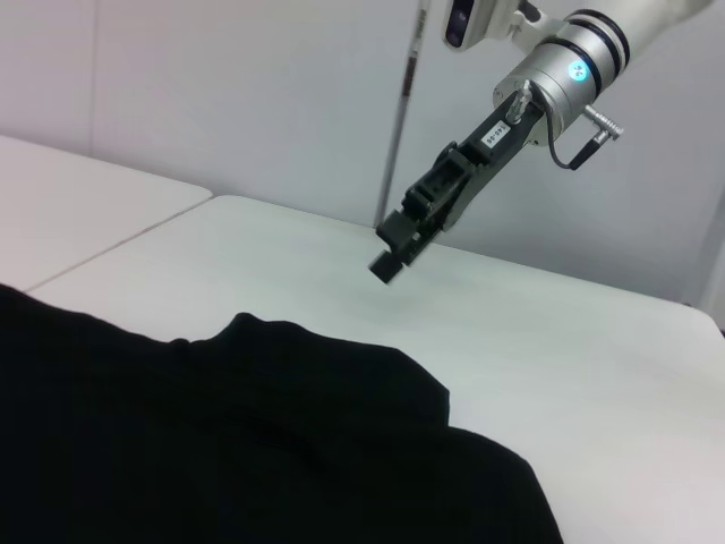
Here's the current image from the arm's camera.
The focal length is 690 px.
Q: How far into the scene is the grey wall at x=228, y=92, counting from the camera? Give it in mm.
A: Roughly 820 mm from the viewpoint.
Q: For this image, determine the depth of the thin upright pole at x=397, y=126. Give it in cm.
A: It's about 79.0 cm away.
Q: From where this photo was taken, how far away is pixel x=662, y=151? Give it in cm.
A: 74.2 cm from the camera.
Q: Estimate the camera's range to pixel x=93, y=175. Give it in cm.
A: About 81.3 cm from the camera.
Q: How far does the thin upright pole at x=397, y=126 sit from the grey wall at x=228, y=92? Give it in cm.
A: Best guess: 20.5 cm.
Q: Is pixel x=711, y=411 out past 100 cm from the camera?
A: nope
